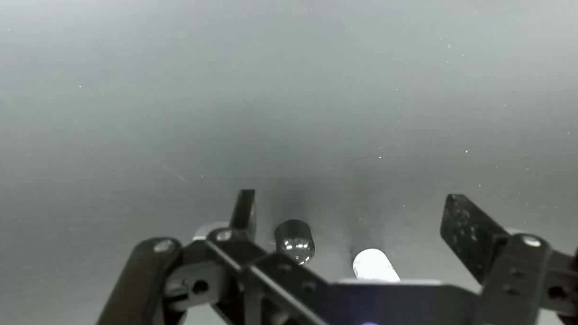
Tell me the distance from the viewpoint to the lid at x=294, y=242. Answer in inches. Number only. 18.0
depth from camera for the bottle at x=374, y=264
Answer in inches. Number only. 19.1
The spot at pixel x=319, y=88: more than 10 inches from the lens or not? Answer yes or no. Yes.
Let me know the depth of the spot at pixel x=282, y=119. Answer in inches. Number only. 17.4
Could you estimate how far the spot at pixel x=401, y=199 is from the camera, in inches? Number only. 19.6
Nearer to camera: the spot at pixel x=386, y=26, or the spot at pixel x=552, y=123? spot at pixel x=386, y=26
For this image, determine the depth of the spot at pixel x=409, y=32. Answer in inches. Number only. 16.6
